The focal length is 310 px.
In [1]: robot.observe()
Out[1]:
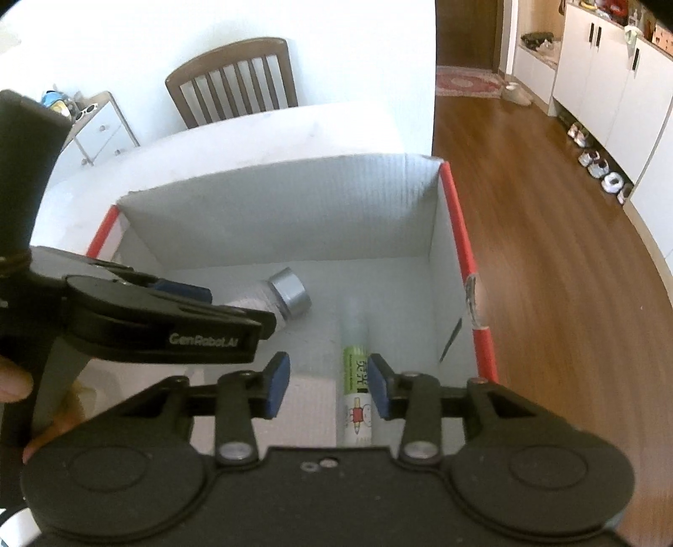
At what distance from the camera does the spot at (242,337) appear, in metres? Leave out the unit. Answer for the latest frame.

0.138

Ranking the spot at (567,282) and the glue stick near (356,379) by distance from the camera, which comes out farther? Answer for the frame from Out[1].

spot at (567,282)

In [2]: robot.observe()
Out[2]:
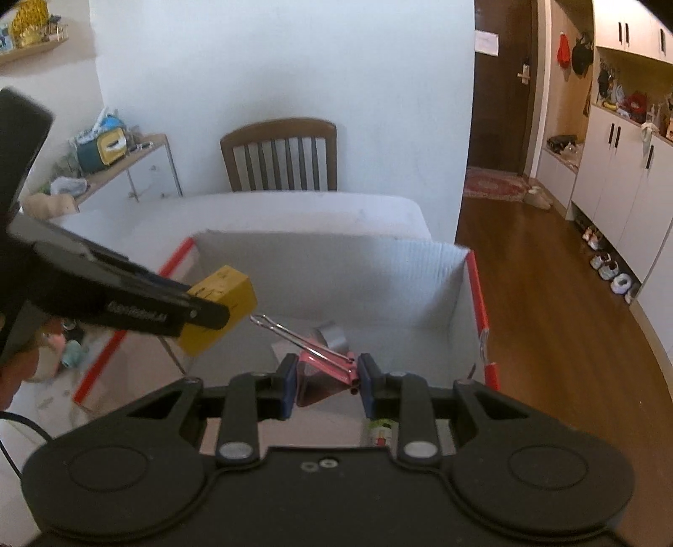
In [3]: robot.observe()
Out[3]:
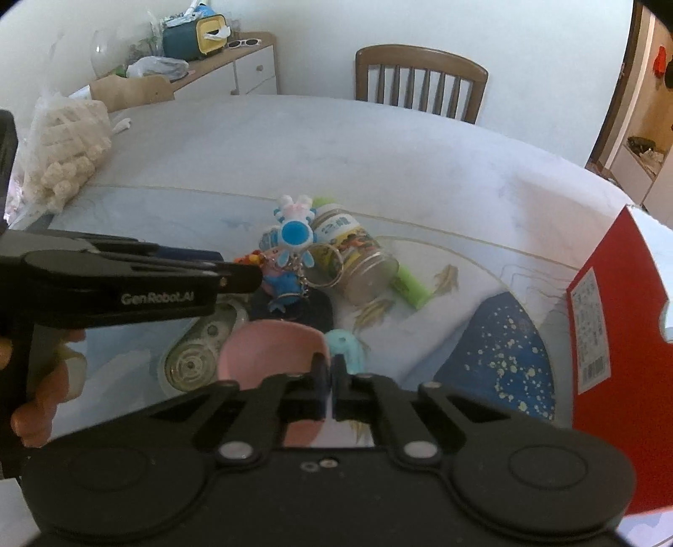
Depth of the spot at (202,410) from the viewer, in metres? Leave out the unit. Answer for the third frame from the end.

0.084

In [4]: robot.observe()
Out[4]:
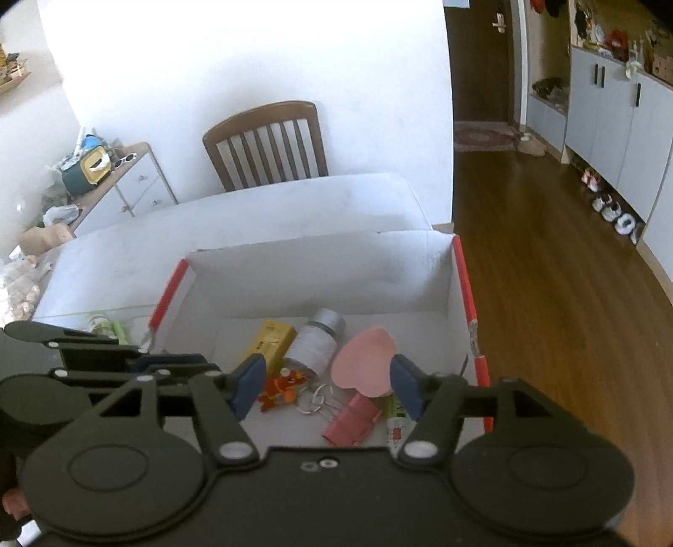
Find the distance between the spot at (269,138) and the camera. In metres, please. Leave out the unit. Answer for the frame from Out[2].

1.100

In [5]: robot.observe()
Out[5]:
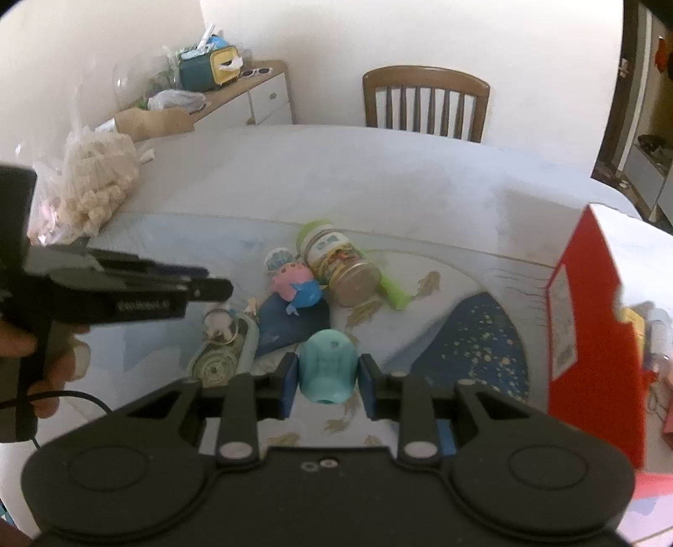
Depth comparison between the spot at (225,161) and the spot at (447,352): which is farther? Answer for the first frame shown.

spot at (225,161)

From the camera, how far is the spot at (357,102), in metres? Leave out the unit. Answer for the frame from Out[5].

1.056

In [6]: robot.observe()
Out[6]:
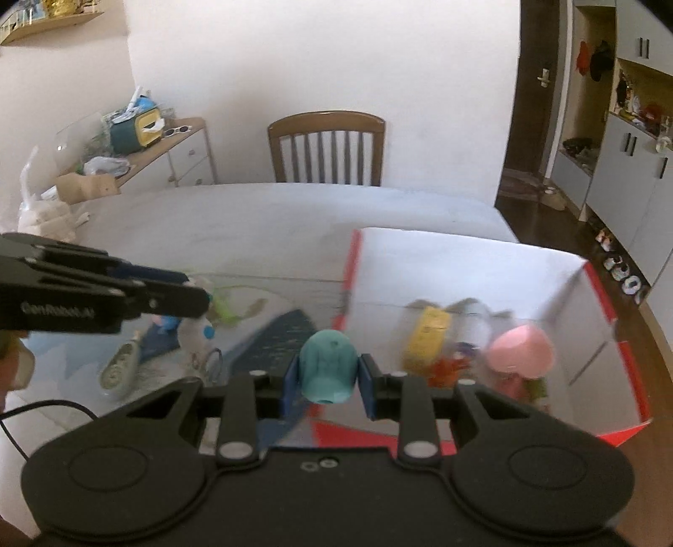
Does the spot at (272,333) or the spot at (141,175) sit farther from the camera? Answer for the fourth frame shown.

spot at (141,175)

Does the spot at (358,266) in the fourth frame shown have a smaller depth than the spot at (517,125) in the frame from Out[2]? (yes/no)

Yes

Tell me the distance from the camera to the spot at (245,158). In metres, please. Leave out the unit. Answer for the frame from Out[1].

0.402

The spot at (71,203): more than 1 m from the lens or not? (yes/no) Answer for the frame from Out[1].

No

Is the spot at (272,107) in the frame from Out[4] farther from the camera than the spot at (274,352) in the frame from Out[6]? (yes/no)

Yes

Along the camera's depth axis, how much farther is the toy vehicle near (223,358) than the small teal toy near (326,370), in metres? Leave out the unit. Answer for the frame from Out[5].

0.106

